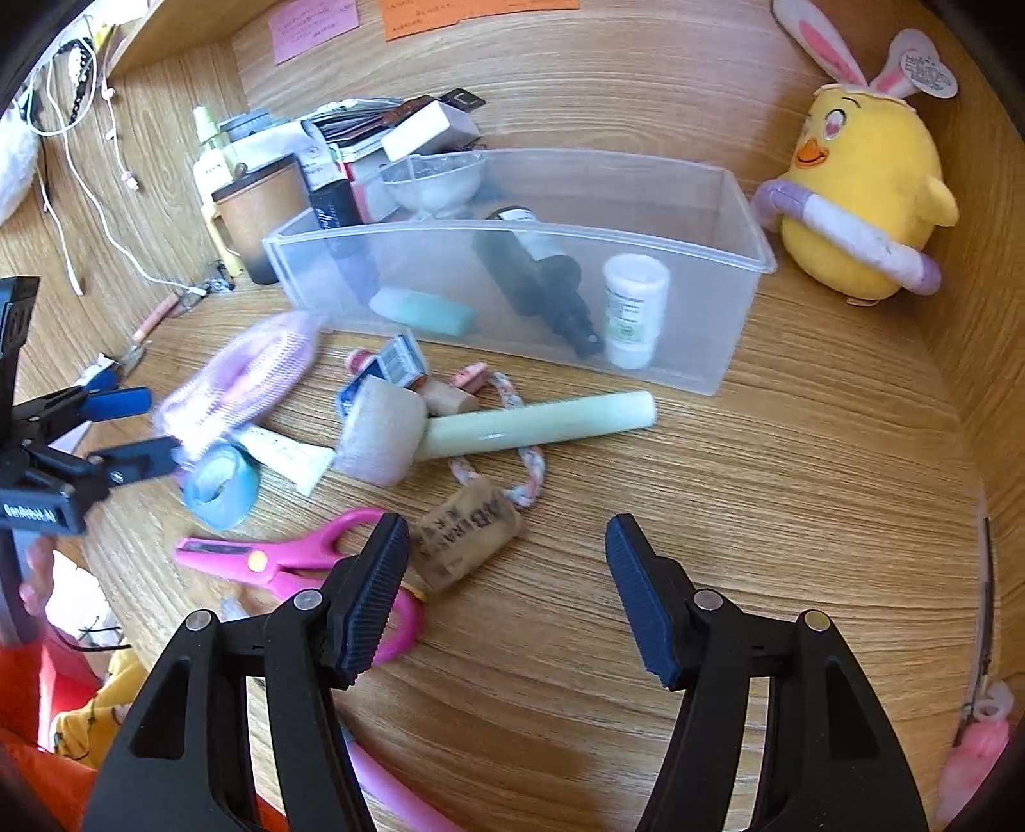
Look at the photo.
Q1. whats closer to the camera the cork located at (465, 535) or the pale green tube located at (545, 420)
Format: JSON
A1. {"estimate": "cork"}

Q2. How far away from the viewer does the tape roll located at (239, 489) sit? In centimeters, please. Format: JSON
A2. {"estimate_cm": 15.2}

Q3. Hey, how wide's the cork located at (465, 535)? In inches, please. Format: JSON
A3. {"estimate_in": 0.9}

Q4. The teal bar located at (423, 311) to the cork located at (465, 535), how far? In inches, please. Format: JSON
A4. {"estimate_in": 4.9}

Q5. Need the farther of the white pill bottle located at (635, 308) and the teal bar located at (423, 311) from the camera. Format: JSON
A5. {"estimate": "teal bar"}

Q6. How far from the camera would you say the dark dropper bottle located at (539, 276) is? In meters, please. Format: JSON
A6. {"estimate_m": 0.155}

